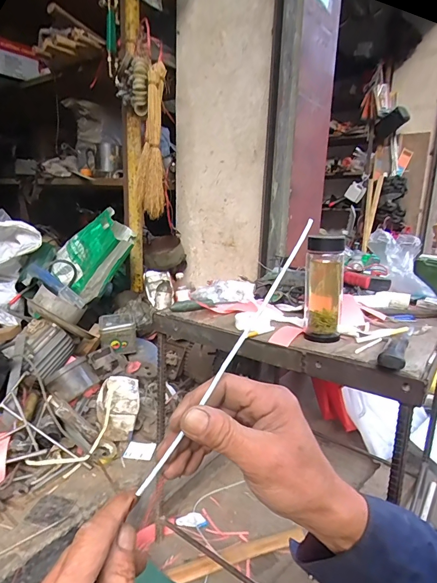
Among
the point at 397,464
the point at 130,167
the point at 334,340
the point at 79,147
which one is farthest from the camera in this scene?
the point at 79,147

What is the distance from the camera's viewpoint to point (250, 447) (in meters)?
0.247

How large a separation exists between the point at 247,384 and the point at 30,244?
48.22 inches

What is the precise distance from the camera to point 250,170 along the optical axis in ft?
4.537

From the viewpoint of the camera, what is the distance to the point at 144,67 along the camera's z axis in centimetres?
131.0

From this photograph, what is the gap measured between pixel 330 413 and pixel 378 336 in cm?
83.3

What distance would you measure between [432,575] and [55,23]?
2200 mm

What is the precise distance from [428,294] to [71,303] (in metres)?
1.053

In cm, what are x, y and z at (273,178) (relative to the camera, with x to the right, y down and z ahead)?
(19.2, -39.4, 128.9)

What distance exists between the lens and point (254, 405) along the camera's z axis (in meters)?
0.264

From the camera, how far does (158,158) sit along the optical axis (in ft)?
4.336

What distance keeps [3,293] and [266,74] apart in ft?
4.060

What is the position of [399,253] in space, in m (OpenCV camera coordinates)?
(0.453, -0.096, 0.922)

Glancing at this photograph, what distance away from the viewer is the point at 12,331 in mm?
1165

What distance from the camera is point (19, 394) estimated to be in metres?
1.098

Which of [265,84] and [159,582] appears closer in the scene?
[159,582]

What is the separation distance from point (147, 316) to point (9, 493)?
0.682 metres

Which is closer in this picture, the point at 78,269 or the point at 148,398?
the point at 148,398

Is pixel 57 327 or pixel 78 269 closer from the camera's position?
pixel 57 327

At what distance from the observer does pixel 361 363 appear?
563 millimetres

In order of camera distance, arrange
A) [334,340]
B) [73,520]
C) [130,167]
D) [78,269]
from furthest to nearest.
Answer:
[130,167]
[78,269]
[73,520]
[334,340]

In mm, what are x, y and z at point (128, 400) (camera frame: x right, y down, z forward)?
(-260, 315, 1062)

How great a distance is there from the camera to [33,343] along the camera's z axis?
1.135 m
